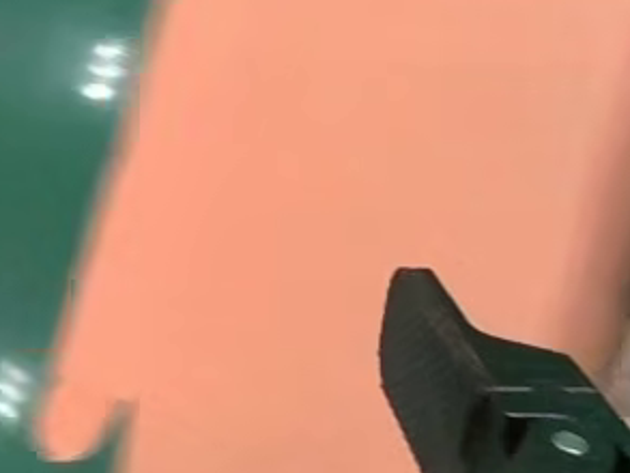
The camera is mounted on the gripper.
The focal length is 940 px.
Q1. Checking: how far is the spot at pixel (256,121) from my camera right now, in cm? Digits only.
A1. 40.5

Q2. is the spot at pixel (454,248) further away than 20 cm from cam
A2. Yes.

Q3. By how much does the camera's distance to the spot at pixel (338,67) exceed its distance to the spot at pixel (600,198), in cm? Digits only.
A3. 5.8

